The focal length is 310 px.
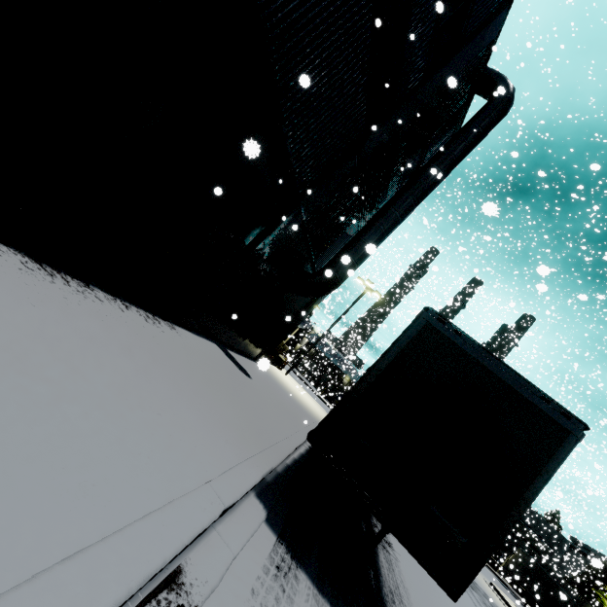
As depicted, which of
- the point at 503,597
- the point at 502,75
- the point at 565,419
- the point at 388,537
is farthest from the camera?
the point at 503,597

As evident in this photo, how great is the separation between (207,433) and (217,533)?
1.42 meters

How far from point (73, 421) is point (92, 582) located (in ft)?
4.31

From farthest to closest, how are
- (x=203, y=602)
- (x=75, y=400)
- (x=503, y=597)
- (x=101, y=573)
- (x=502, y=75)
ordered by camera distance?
(x=503, y=597)
(x=502, y=75)
(x=75, y=400)
(x=203, y=602)
(x=101, y=573)

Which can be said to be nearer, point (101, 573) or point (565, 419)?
point (101, 573)

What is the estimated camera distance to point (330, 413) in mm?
4795

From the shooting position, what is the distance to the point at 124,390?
3.61 metres

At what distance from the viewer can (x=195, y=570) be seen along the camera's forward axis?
8.55 ft

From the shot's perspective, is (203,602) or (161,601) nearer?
(161,601)

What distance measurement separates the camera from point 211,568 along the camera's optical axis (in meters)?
2.77

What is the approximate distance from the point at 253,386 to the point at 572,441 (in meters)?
7.99

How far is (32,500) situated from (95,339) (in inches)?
103

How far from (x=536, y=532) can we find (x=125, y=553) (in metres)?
63.7

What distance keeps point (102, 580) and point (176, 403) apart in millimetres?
2818

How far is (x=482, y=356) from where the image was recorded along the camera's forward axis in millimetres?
4679

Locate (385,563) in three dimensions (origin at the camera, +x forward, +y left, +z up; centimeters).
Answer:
(716, -190, -604)

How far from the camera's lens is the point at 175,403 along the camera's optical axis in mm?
4433

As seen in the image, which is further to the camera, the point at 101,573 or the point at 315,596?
the point at 315,596

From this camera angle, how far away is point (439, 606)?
781 cm

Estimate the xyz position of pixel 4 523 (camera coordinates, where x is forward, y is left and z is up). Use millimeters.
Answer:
(1616, 1570, -1160)

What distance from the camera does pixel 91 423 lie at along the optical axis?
274cm

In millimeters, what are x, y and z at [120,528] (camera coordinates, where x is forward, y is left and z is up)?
(2114, 1258, -1549)

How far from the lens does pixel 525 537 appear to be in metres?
45.0
